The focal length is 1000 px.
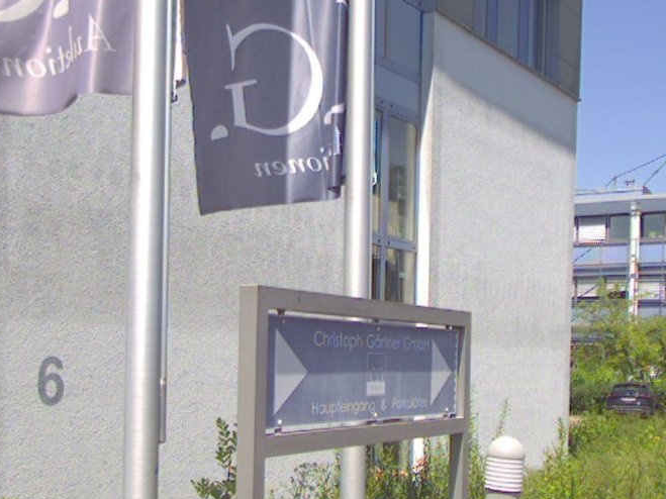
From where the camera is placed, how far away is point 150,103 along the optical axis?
10.2 ft

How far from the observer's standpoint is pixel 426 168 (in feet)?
46.6

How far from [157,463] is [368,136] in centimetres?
196

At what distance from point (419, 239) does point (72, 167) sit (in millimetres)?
6584

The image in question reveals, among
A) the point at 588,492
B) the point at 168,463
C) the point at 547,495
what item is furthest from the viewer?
the point at 588,492

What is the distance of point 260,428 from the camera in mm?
2835

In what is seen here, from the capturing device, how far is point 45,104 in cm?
347

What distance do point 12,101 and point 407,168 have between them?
36.3ft

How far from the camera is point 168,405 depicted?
310 cm

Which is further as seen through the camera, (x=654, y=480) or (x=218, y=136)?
(x=654, y=480)

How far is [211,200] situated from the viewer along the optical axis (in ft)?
15.2

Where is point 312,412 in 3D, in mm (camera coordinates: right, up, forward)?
(-67, -494, 3131)

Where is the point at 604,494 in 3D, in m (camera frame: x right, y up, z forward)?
(1.93, -1.69, 7.29)

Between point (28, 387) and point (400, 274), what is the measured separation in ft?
23.3

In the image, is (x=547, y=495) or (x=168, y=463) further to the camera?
(x=547, y=495)

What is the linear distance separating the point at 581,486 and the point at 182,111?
4.91m

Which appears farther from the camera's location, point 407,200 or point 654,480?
point 407,200

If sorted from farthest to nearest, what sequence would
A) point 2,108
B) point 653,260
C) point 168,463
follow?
point 653,260, point 2,108, point 168,463

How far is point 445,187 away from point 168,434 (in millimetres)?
11574

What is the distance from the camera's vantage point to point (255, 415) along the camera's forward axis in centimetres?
278

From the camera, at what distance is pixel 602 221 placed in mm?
54908

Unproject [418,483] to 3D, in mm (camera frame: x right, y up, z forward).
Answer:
(600, -1586, 7059)

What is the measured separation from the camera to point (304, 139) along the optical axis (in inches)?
185
